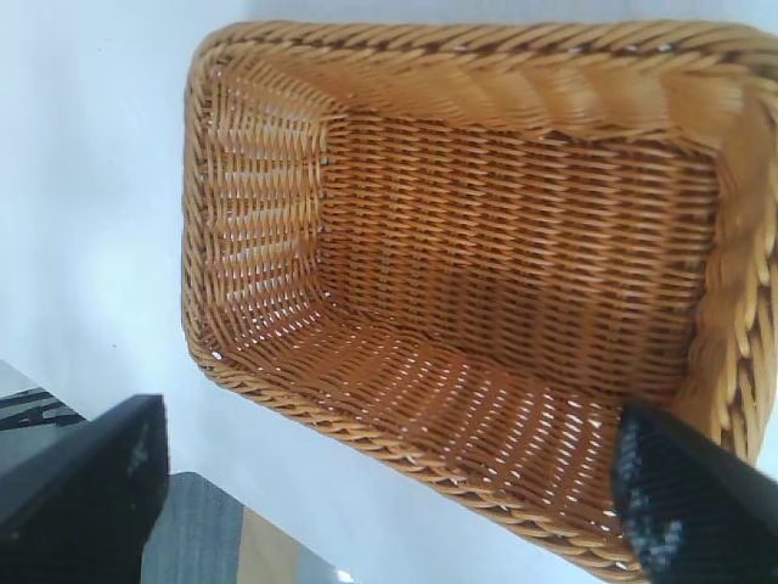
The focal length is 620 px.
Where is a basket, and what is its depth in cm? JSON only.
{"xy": [468, 237], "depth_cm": 33.7}
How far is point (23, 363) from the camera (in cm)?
63.9
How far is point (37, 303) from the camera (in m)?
0.608
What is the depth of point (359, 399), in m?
0.294
